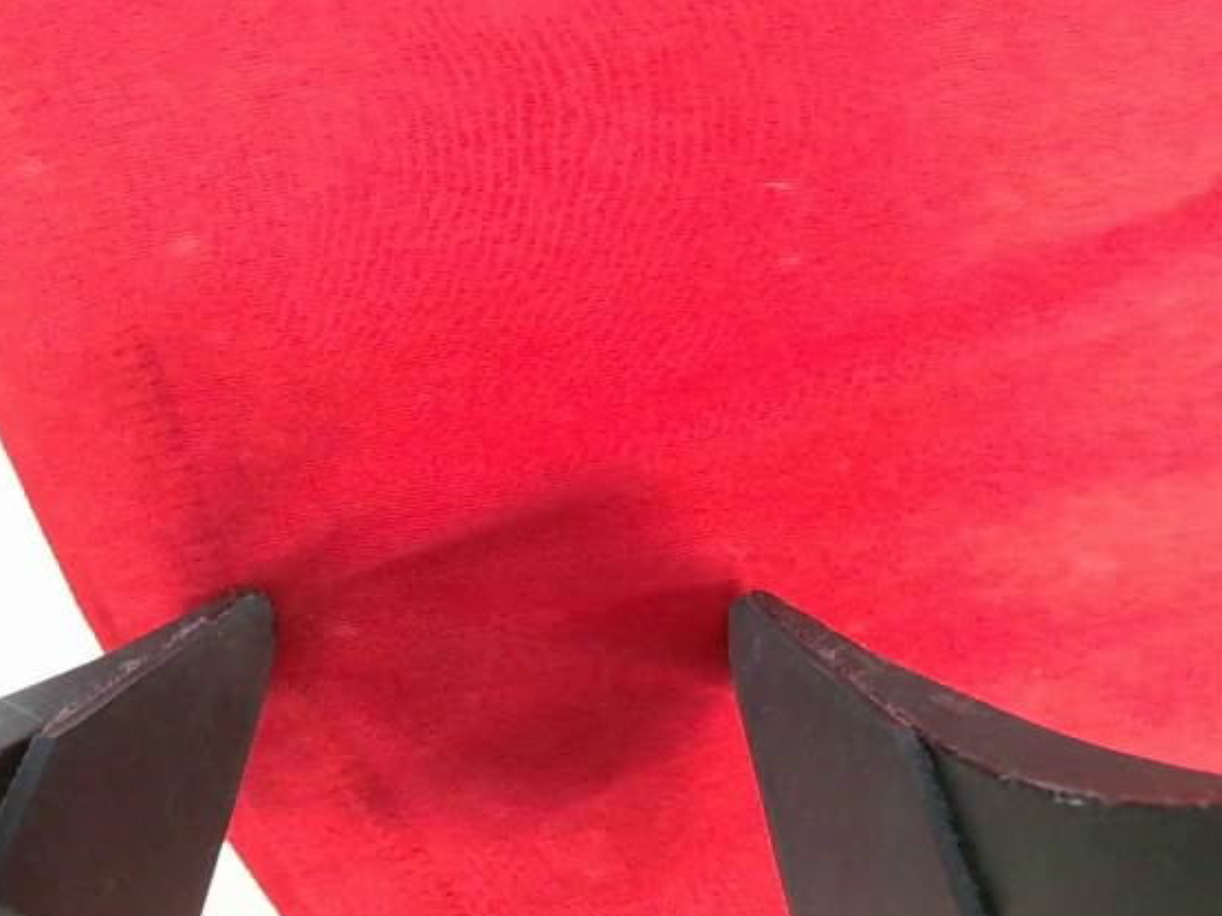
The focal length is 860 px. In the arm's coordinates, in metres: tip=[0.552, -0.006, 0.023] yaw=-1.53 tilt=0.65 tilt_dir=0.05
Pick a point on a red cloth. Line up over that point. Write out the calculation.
Red cloth: at (500, 313)
Spot straight below the gripper: (490, 592)
Gap right in the picture ≈ 0.002 m
Gap up in the picture ≈ 0.048 m
Picture right, in the arm's axes = (cos(yaw), sin(yaw)) = (cos(-1.53), sin(-1.53)) = (0.041, -0.999)
Picture up, in the arm's axes = (-sin(yaw), cos(yaw)) = (0.999, 0.041)
Move = gap right × picture right + gap up × picture up = 0.002 × (0.041, -0.999) + 0.048 × (0.999, 0.041) = (0.048, 0.000) m
New position = tip + move = (0.552, -0.006) + (0.048, 0.000) = (0.600, -0.006) m
Distance to move = √(0.048² + 0.000²) = 0.048 m
Lined up before moving (within 0.02 m)? 0.048 ≥ 0.02, so no
